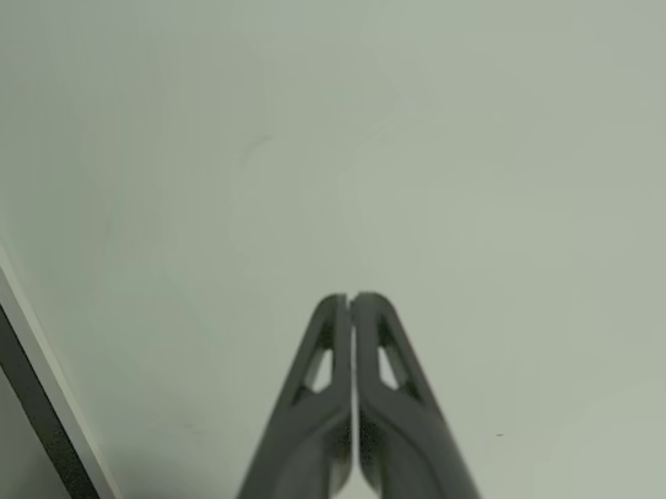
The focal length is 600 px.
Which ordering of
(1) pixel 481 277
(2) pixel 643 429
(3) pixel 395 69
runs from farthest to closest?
(2) pixel 643 429 → (1) pixel 481 277 → (3) pixel 395 69

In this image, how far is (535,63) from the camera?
0.533 m

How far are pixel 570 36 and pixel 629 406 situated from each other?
0.446m

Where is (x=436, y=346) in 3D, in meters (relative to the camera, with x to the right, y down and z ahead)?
(0.119, 0.111, 0.687)

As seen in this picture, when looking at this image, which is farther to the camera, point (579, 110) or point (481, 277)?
point (481, 277)

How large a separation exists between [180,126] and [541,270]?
396mm

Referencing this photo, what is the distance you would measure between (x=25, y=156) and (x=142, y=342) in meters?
0.247

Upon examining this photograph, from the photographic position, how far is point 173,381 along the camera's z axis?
2.438ft

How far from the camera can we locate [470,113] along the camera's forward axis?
558 millimetres

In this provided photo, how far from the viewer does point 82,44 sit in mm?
552

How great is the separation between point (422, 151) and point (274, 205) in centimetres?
15.9

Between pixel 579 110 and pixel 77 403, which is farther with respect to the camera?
pixel 77 403

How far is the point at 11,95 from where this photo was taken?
0.581 metres

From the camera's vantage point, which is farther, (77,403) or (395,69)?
(77,403)

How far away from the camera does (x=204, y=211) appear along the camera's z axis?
0.626 meters

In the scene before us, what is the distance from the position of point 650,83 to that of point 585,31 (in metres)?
0.079

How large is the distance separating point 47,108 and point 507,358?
1.825 ft

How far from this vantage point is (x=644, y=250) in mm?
611

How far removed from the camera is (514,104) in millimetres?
551

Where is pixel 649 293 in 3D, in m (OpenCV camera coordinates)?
(0.338, 0.047, 0.634)

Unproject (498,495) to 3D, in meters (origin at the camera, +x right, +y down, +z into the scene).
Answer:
(0.224, 0.334, 0.798)

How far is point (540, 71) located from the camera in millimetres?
536

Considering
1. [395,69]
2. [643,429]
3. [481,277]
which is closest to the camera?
[395,69]
